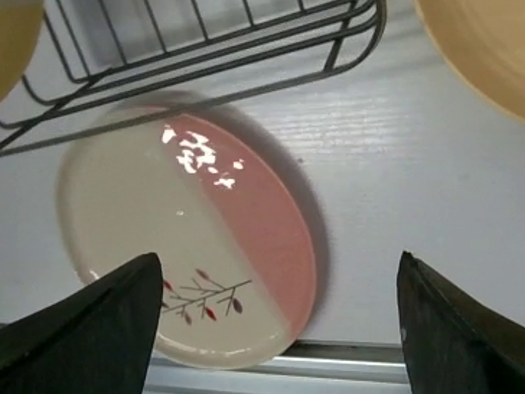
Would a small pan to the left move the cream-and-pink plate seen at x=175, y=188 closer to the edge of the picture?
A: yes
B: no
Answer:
B: no
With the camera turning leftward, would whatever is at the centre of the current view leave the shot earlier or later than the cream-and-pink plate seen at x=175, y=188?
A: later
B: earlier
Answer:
B: earlier
